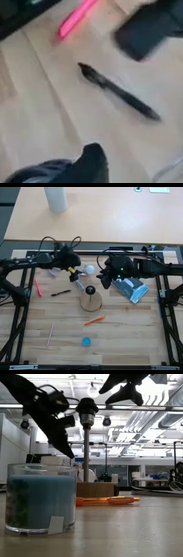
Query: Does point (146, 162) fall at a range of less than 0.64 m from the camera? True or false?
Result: True.
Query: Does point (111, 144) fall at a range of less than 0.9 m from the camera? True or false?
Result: True.
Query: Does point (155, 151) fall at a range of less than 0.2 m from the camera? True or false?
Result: False.
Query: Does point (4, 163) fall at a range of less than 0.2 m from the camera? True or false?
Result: False.
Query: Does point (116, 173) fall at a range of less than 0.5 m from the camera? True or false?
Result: True.
